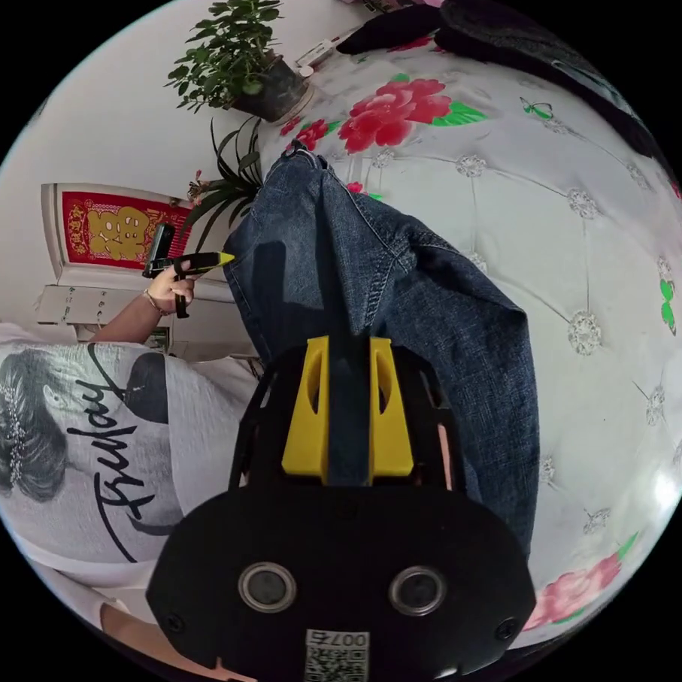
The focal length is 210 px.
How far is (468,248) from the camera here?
248mm

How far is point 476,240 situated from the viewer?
240 mm

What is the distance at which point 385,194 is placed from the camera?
0.32m

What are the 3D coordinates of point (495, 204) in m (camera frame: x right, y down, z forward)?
(0.217, -0.193, 0.215)

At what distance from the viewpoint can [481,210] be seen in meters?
0.23

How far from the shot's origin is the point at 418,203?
0.29 meters

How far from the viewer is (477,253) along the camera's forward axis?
0.24 meters

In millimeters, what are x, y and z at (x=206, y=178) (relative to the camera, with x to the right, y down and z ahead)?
(-820, -1012, 921)

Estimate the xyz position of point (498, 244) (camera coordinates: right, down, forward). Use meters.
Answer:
(0.210, -0.129, 0.221)

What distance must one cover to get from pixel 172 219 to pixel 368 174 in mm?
1676

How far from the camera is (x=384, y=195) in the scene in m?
0.33

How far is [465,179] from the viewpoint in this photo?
0.23 m

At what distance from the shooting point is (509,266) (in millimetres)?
214
